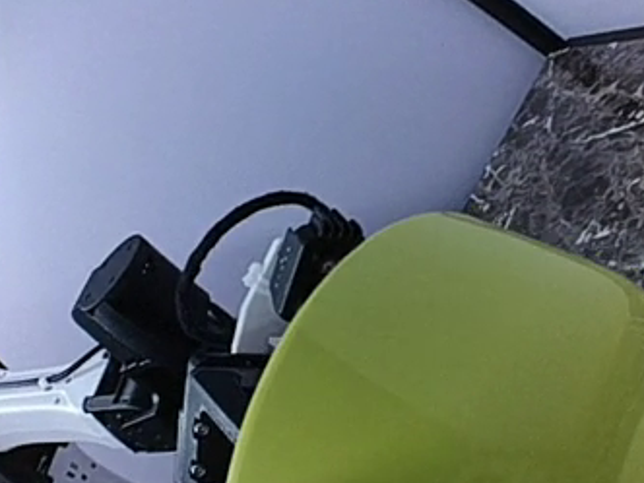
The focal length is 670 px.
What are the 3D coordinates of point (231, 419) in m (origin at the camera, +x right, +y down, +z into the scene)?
(-0.040, 0.076, 0.277)

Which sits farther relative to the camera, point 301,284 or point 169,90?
point 169,90

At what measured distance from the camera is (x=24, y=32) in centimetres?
76.4

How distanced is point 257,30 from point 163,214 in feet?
0.855

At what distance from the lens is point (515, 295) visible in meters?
0.094

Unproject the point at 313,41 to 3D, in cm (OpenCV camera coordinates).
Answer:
(-1.5, -25.6, 83.2)

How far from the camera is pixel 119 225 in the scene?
2.711 ft

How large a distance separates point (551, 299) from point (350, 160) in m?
0.780

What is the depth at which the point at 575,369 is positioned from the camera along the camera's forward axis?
0.085m

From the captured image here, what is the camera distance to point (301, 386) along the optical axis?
0.091 metres

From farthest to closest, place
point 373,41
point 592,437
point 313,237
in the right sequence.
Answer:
point 373,41, point 313,237, point 592,437

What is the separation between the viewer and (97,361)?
18.49 inches

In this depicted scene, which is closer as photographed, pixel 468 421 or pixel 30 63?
pixel 468 421

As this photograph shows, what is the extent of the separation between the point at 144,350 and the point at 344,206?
52.5cm

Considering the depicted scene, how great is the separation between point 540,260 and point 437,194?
80.4 cm

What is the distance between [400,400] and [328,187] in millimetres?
785

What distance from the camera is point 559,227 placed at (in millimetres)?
623

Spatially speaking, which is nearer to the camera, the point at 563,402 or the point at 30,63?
the point at 563,402

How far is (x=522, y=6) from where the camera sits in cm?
84.3

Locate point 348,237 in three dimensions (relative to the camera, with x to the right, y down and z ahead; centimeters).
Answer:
(1.2, -0.2, 31.3)

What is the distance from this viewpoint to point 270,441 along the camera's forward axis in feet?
0.295

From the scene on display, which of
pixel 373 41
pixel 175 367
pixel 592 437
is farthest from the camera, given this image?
pixel 373 41

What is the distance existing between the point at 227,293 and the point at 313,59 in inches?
12.65
